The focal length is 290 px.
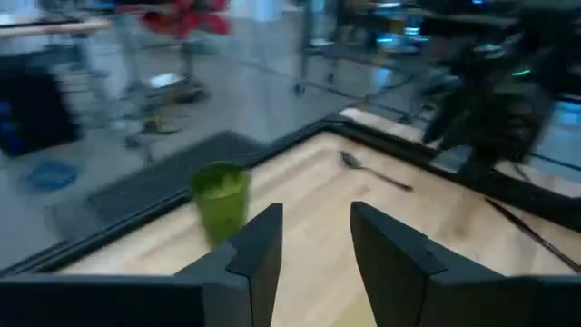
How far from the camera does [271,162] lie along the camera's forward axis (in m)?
0.64

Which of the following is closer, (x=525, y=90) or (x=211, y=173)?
(x=525, y=90)

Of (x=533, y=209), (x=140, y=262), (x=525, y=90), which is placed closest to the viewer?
(x=525, y=90)

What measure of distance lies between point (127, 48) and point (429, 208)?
295.3 cm

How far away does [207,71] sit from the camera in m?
3.40

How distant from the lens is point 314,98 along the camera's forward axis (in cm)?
289.2

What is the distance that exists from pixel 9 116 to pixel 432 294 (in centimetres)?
255.0

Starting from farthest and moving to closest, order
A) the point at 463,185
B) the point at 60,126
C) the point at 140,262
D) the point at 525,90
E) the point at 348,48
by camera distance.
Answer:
the point at 348,48 > the point at 60,126 > the point at 463,185 > the point at 140,262 > the point at 525,90

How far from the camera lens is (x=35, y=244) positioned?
4.259 feet

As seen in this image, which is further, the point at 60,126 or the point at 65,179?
the point at 60,126

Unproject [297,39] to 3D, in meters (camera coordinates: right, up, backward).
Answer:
(0.045, 1.342, -3.097)

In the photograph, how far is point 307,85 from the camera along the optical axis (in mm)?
3166

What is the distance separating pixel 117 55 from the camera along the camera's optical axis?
2.76m

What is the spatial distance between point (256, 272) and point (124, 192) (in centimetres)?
81.7

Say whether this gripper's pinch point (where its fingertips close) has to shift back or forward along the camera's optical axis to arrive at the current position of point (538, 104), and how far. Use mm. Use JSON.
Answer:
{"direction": "forward", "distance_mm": 205}

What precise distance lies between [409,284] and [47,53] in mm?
2734

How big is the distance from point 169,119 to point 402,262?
2.54 metres

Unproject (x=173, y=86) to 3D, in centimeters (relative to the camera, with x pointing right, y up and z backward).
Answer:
(-109.9, 73.6, -269.9)

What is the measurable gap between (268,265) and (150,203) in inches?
19.18

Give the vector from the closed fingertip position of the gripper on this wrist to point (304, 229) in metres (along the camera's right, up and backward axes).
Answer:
(0.009, -0.084, -0.373)

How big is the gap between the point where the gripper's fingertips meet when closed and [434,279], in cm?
5.6

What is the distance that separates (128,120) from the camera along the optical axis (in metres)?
2.31

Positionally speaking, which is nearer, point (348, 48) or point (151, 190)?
point (151, 190)

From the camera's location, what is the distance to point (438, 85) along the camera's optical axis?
16.21 inches

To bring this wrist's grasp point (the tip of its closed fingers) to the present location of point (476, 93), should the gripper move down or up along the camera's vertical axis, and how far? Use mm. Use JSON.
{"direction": "up", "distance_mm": 109}

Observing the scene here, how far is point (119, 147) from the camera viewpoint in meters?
1.97

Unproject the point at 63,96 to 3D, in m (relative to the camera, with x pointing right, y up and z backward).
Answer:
(-1.568, 0.476, -1.981)
